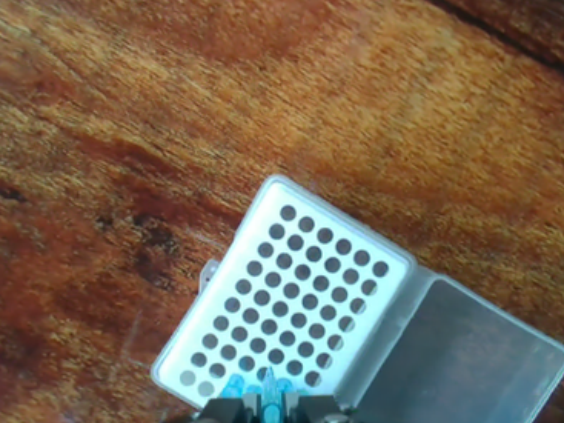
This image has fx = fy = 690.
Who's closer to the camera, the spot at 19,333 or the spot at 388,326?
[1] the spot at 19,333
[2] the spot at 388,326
[2] the spot at 388,326

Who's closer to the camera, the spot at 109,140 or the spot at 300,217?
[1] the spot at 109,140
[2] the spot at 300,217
[2] the spot at 300,217

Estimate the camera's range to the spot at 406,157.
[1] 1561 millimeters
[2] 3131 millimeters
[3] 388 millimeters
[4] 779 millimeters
[3] 388 millimeters

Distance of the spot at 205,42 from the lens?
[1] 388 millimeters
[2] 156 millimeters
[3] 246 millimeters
[1] 388 millimeters

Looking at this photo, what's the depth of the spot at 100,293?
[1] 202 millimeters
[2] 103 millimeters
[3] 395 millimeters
[3] 395 millimeters

